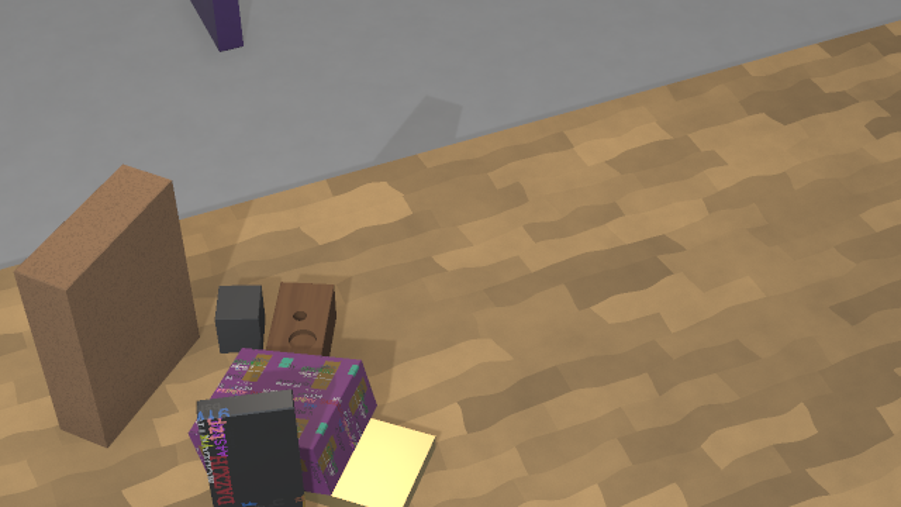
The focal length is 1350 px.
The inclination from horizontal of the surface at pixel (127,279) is 90°.
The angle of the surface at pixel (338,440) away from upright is 13°.
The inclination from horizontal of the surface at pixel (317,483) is 90°.
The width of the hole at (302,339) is 2cm.
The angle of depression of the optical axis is 43°.
